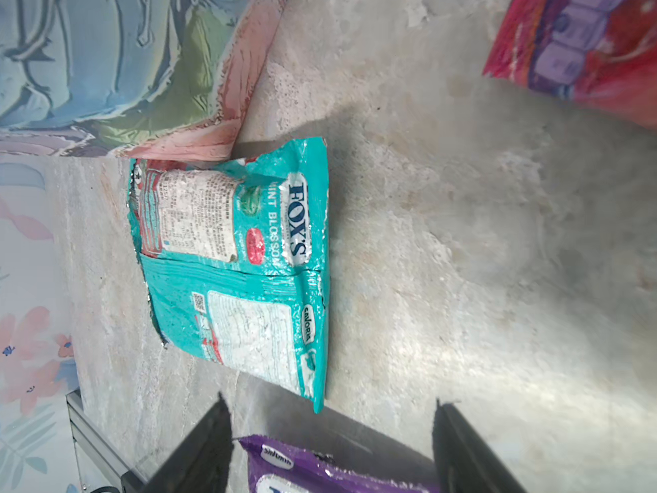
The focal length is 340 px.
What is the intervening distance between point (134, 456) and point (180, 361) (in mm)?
197

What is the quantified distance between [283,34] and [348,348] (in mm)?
156

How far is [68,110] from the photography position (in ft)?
0.35

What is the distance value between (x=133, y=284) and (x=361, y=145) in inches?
10.94

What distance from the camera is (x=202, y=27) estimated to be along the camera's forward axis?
0.11 meters

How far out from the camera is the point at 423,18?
127 mm

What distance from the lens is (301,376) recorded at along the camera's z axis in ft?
0.63

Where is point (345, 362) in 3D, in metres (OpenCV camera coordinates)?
(0.009, 0.058, 0.185)

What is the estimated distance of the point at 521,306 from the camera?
12.6 cm

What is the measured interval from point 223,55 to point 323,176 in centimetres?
6.0

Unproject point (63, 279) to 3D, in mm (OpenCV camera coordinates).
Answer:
(-353, 40, 458)

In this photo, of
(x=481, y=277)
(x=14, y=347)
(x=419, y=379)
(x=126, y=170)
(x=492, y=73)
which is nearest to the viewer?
(x=492, y=73)

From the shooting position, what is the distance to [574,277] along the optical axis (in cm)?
11.4

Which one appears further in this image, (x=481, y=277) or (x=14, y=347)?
(x=14, y=347)

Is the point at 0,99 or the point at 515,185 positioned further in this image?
the point at 515,185

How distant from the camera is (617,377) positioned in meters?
0.11

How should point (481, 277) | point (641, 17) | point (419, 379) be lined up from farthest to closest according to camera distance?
point (419, 379), point (481, 277), point (641, 17)

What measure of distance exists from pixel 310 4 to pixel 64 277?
48.0 cm

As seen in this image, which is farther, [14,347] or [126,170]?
[14,347]

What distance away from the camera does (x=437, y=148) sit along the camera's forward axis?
133 millimetres

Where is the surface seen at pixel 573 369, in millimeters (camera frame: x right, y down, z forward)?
(86, 40, 120)

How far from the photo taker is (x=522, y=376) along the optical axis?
0.13m

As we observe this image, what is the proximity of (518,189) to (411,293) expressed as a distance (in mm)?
60
